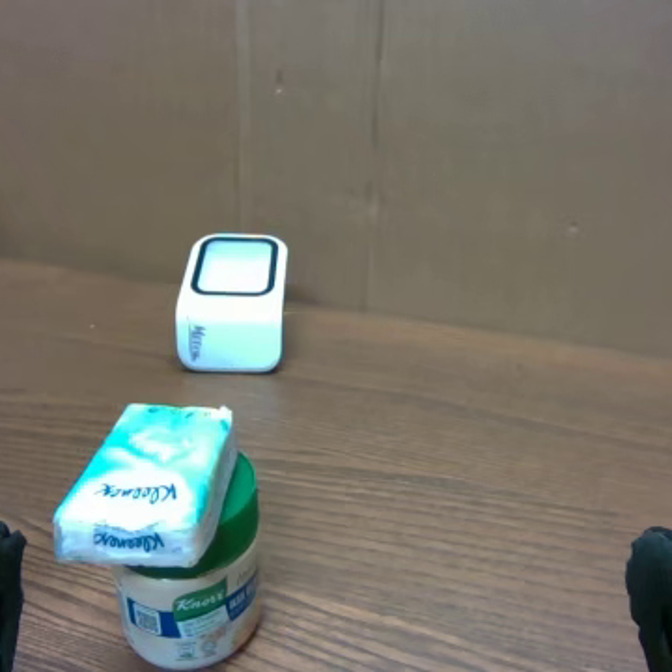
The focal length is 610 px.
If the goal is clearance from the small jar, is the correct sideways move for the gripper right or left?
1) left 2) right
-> 2)
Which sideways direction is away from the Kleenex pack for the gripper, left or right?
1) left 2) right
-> 2)
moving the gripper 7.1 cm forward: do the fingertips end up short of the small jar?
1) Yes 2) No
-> 1)
